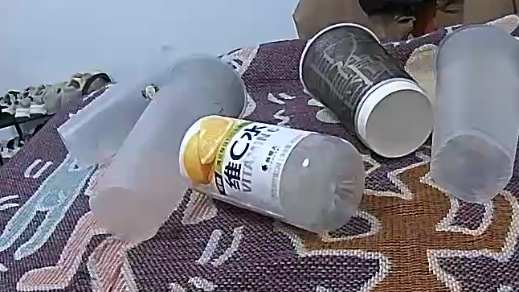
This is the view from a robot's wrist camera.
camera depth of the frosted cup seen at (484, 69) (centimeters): 35.6
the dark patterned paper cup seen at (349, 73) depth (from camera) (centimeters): 39.1
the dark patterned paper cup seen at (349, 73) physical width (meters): 0.067
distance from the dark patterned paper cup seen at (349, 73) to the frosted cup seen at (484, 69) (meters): 0.108
